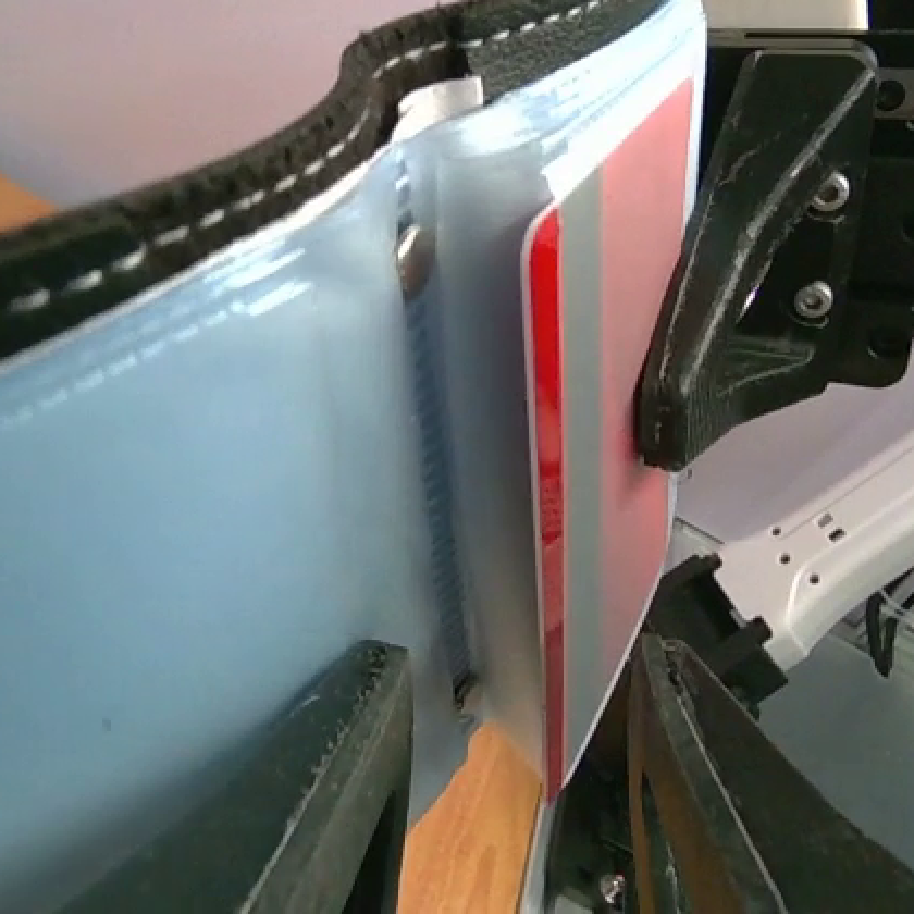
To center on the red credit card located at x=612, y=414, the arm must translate right.
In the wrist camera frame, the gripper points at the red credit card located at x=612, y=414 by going up.
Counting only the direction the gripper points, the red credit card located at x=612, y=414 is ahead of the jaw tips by 0.018 m.
